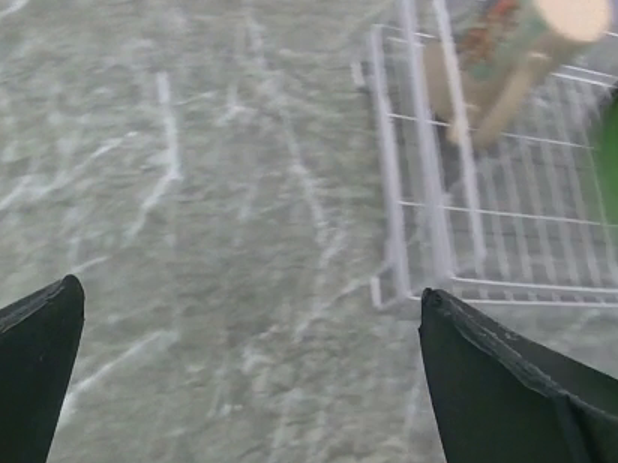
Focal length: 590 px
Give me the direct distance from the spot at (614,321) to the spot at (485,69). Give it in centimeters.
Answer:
31.0 centimeters
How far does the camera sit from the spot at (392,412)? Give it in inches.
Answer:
18.7 inches
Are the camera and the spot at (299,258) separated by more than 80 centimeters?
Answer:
No
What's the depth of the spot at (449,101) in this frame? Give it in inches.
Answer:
20.0 inches
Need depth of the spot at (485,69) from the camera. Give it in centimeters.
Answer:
46.8 centimeters
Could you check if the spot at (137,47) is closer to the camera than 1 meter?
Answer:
Yes
